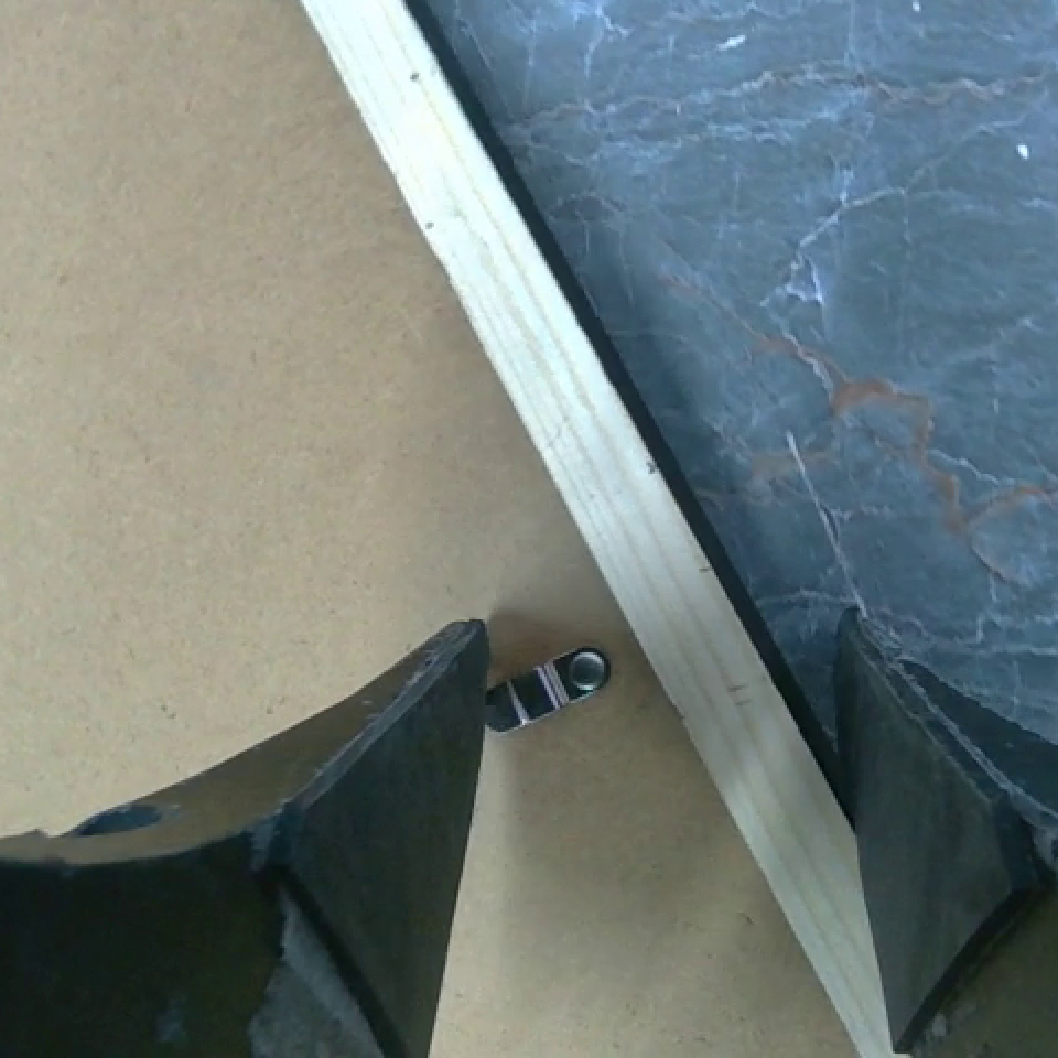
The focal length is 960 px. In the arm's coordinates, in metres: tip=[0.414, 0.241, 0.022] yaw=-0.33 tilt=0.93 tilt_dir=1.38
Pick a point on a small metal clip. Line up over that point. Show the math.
Small metal clip: at (547, 686)
Going straight down, the gripper lands at: (657, 639)
Offset right in the picture ≈ -0.018 m
Offset up in the picture ≈ -0.008 m
Picture right, in the arm's axes = (cos(yaw), sin(yaw)) = (cos(-0.33), sin(-0.33)) = (0.946, -0.324)
Picture up, in the arm's axes = (-sin(yaw), cos(yaw)) = (0.324, 0.946)
Move = offset right × picture right + offset up × picture up = -0.018 × (0.946, -0.324) + (-0.008) × (0.324, 0.946) = (-0.020, -0.002) m
Target = tip + move = (0.414, 0.241) + (-0.020, -0.002) = (0.394, 0.239) m
Length of the move = √((-0.020)² + (-0.002)²) = 0.02010 m
Lined up before moving (within 0.02 m)? 0.02010 ≥ 0.02, so no
